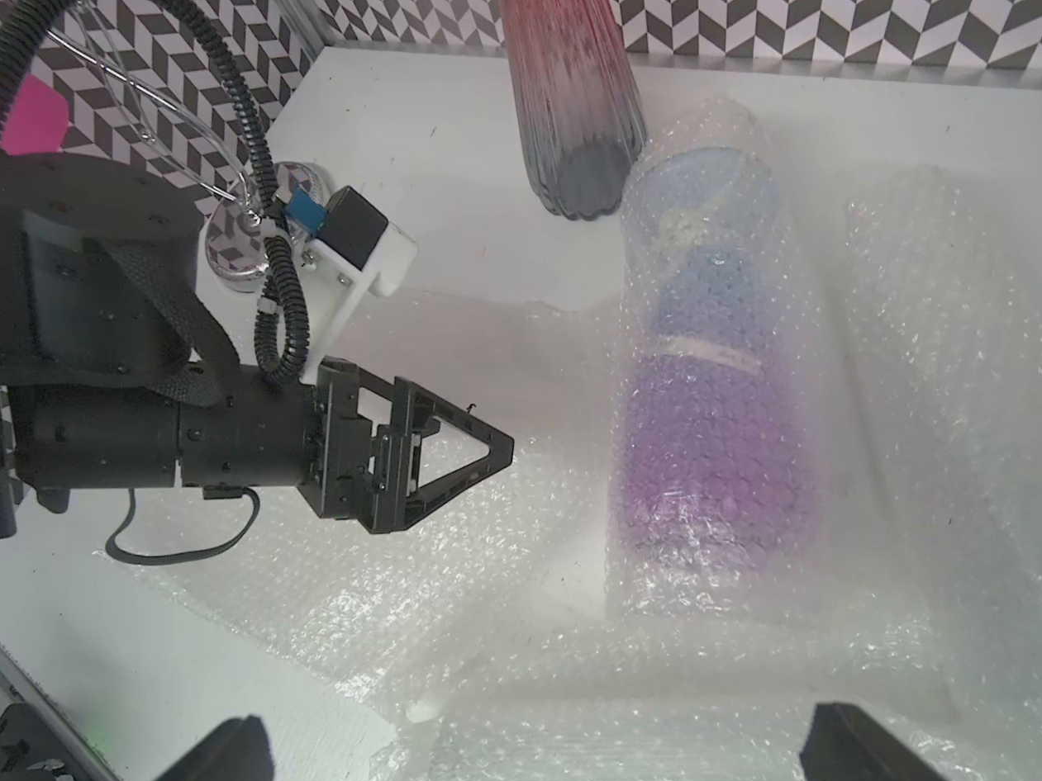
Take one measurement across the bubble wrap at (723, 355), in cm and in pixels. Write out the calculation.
Real size ≈ 28.3 cm
Edges: (713, 612), (733, 103)
Apparent size = √((733 - 713)² + (612 - 103)²) = 509 px
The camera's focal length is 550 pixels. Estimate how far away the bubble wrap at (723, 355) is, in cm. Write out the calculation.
Distance = focal length × real size / apparent size = 550 × 28.3 / 509 = 30.6 cm
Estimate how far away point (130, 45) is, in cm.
55.7
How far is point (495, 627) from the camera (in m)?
0.354
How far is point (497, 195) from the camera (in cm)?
50.1
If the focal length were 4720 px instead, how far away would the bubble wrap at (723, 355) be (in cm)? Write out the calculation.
Distance = focal length × real size / apparent size = 4720 × 28.3 / 509 = 262.4 cm
